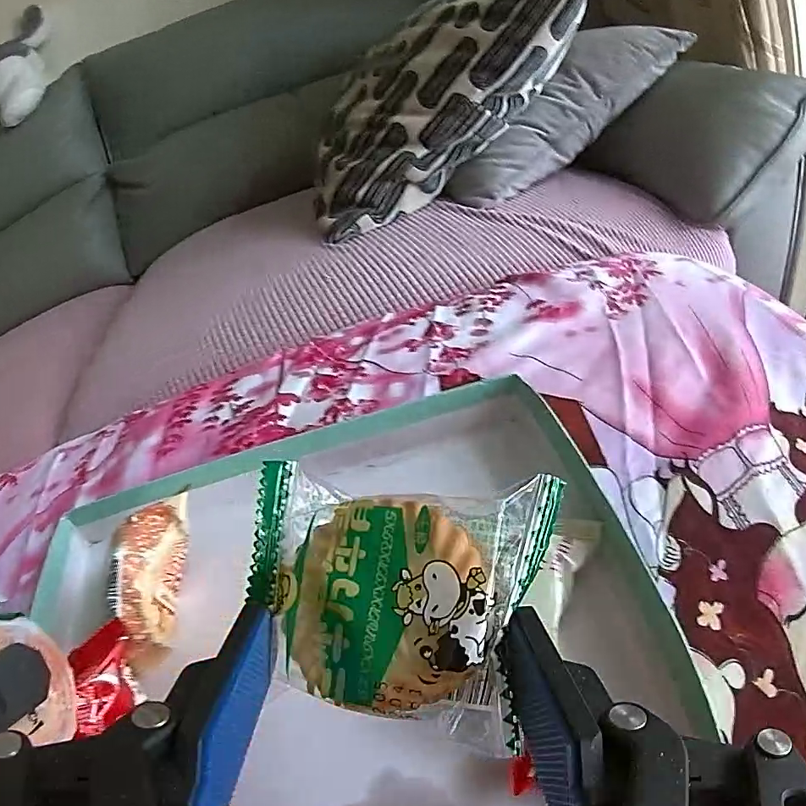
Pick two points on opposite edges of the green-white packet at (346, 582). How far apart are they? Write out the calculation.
True size: about 6.0 cm
Edge pixels: (252, 565), (509, 612)
Apparent size = sqrt((509 - 252)^2 + (612 - 565)^2) = 261 px
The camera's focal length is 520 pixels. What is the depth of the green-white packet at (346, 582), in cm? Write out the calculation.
Distance from the camera = focal length * true size / apparent size = 520 * 6.0 / 261 = 12.0 cm
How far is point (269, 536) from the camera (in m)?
0.121
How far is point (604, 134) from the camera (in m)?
0.505
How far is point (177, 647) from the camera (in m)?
0.236
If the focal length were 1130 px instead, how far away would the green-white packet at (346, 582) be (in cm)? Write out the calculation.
Distance from the camera = focal length * true size / apparent size = 1130 * 6.0 / 261 = 26.0 cm
